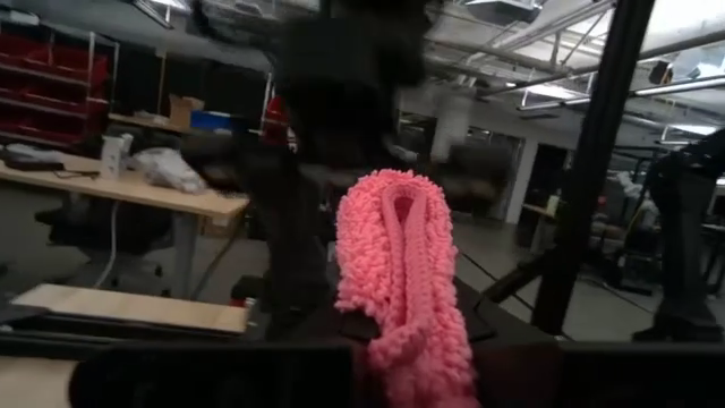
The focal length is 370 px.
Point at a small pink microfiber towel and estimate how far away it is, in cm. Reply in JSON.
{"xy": [397, 249], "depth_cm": 8.3}
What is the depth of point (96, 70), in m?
3.210
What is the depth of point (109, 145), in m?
1.711
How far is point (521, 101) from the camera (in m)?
4.724
